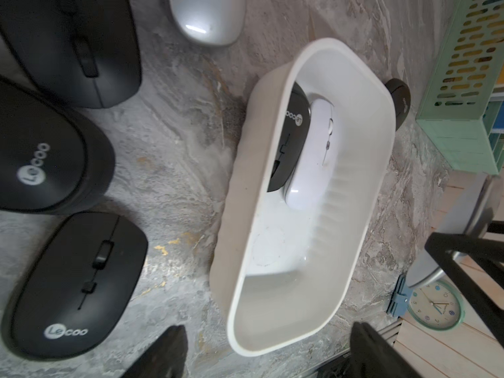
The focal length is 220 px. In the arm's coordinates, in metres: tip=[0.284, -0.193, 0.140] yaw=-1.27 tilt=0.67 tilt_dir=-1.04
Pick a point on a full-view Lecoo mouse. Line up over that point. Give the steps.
Full-view Lecoo mouse: pixel (35, 157)
Where the gripper would land: (177, 228)
Offset right in the picture ≈ -0.068 m
Offset up in the picture ≈ 0.065 m
Picture right, in the arm's axes = (cos(yaw), sin(yaw)) = (cos(-1.27), sin(-1.27)) = (0.296, -0.955)
Picture up, in the arm's axes = (-sin(yaw), cos(yaw)) = (0.955, 0.296)
Move = offset right × picture right + offset up × picture up = -0.068 × (0.296, -0.955) + 0.065 × (0.955, 0.296) = (0.042, 0.084) m
Goal = tip + move = (0.284, -0.193) + (0.042, 0.084) = (0.326, -0.109) m
Length of the move = √(0.042² + 0.084²) = 0.094 m
Lined up already (within 0.02 m)? 0.094 ≥ 0.02, so no
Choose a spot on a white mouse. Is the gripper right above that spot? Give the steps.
White mouse: pixel (312, 172)
Where the gripper would land: (177, 228)
Offset right in the picture ≈ 0.132 m
Offset up in the picture ≈ 0.032 m
Picture right, in the arm's axes = (cos(yaw), sin(yaw)) = (cos(-1.27), sin(-1.27)) = (0.296, -0.955)
Picture up, in the arm's axes = (-sin(yaw), cos(yaw)) = (0.955, 0.296)
Move = offset right × picture right + offset up × picture up = 0.132 × (0.296, -0.955) + 0.032 × (0.955, 0.296) = (0.070, -0.117) m
Goal = tip + move = (0.284, -0.193) + (0.070, -0.117) = (0.354, -0.310) m
Length of the move = √(0.070² + (-0.117)²) = 0.136 m
Lined up (within 0.02 m)? 0.136 ≥ 0.02, so no
